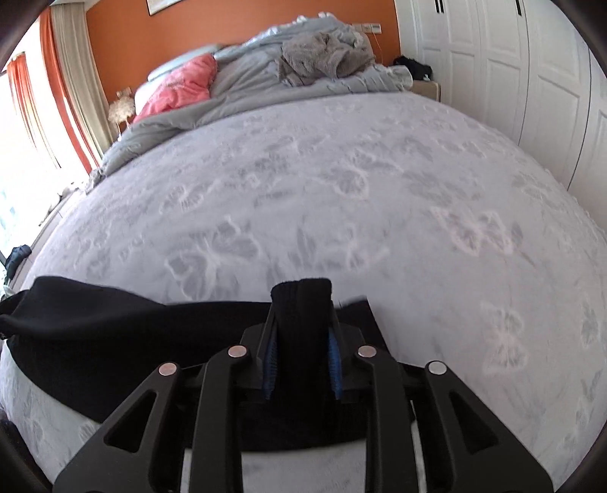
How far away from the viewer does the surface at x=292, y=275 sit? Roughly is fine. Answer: 0.25 metres.
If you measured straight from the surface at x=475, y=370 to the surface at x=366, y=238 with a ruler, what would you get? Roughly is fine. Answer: 0.19 metres.
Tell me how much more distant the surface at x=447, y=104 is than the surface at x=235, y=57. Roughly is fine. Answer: 0.25 metres.
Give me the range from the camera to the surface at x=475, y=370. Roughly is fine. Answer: 0.14 metres.
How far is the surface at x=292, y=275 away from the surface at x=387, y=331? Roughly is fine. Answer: 0.11 metres.
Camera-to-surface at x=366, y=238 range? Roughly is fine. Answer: 0.26 metres.
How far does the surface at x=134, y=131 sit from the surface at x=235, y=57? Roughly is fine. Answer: 0.79 metres.
